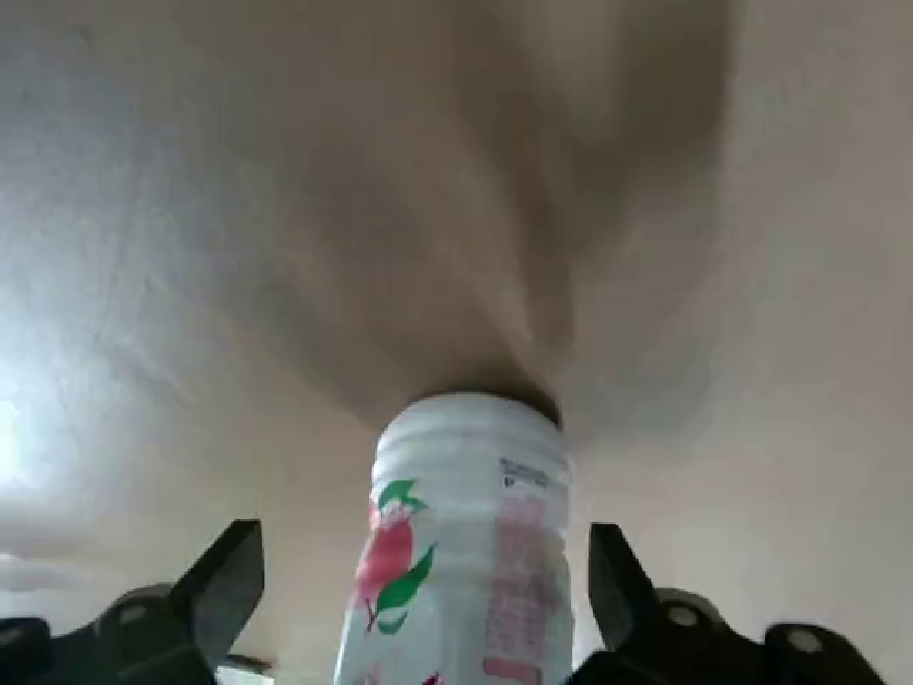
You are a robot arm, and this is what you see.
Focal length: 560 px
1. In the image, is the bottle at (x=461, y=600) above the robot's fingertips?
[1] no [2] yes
[1]
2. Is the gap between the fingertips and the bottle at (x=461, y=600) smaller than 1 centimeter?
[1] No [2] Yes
[1]
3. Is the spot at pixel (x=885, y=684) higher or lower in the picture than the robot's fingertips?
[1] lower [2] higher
[1]
